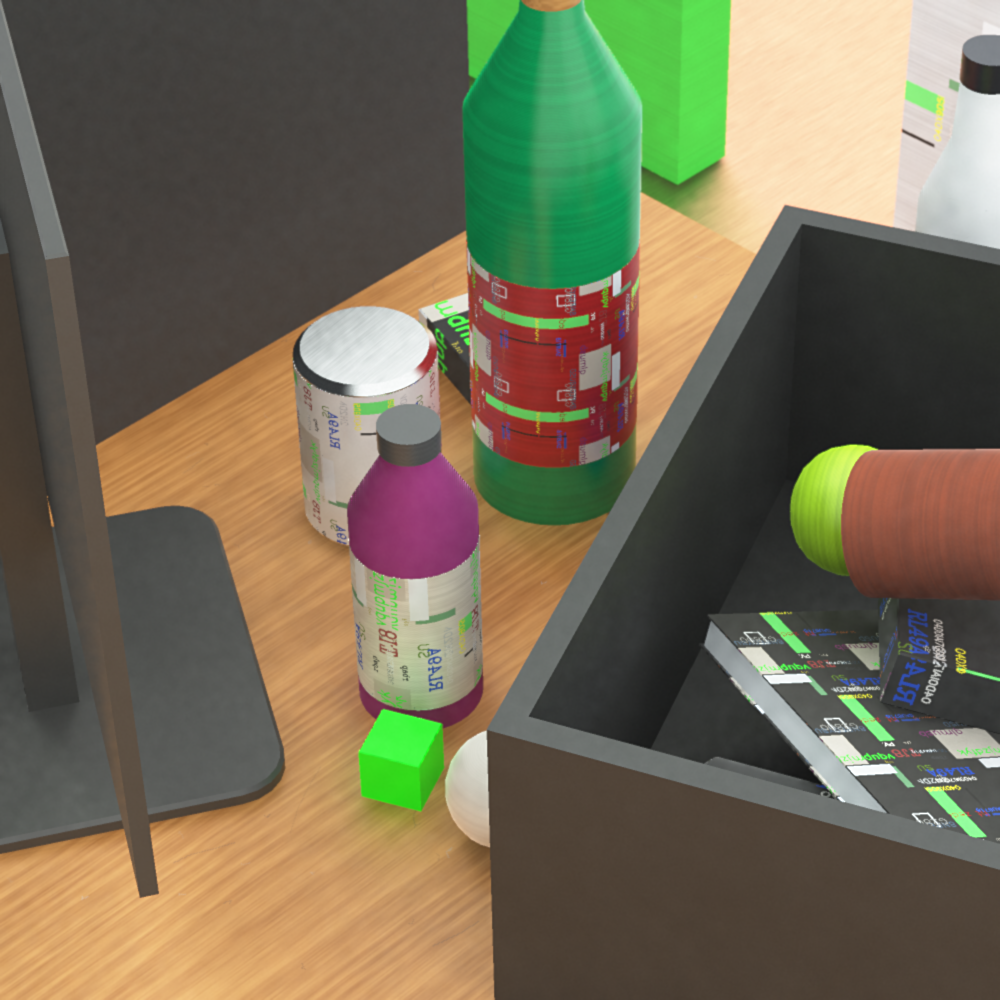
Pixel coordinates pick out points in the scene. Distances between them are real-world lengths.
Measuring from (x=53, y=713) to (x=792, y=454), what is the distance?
1.362 ft

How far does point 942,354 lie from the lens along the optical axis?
4.727ft

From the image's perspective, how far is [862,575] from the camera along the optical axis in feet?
4.158

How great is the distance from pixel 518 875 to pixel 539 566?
12.12 inches

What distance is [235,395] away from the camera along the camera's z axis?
1.601 meters

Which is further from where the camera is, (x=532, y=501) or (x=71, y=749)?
(x=532, y=501)

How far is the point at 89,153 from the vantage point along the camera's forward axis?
1.625m

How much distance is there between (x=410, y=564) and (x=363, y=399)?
13.5 centimetres

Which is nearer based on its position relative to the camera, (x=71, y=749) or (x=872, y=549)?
(x=872, y=549)

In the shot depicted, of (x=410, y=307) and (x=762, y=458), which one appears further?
(x=410, y=307)

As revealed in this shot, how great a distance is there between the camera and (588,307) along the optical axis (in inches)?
56.00

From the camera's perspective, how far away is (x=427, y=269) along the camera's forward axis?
5.545ft

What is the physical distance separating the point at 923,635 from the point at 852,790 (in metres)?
0.095

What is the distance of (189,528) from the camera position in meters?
1.499

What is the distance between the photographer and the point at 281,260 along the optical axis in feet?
5.868

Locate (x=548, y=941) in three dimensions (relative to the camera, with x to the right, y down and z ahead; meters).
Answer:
(0.021, 0.190, 1.225)

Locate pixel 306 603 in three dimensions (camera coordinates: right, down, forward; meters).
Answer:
(-0.100, 0.053, 1.468)
